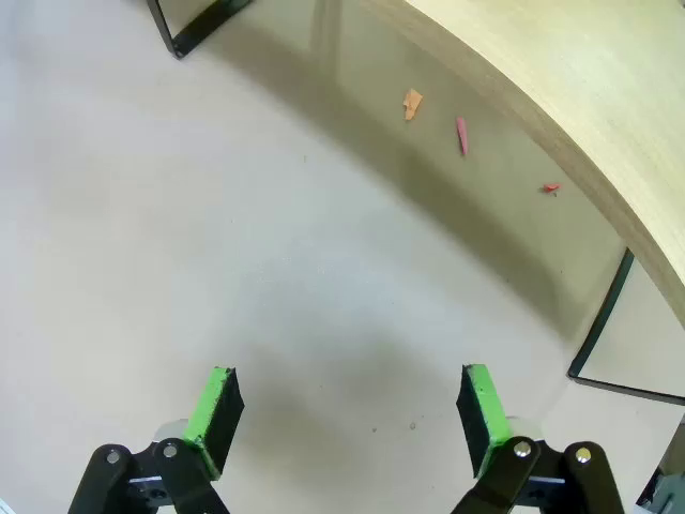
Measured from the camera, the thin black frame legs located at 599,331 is 27 centimeters away.
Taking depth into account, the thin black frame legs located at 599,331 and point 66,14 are 56 centimeters apart.
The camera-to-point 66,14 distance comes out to 24 centimeters.
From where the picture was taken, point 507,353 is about 26 centimeters away.
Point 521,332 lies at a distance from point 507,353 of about 2 centimeters.
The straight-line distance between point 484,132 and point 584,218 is 11 centimeters.
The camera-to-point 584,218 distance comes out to 28 centimeters.
